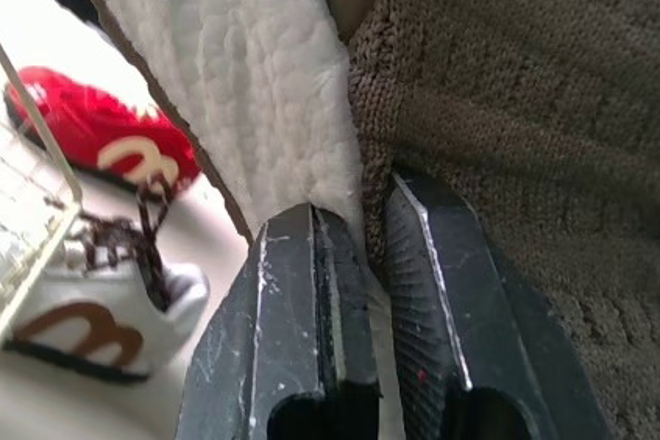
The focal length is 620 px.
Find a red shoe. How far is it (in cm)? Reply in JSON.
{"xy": [117, 142], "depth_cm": 43.6}
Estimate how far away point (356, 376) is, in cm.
6.0
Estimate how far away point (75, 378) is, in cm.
30.2
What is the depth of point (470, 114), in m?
0.096
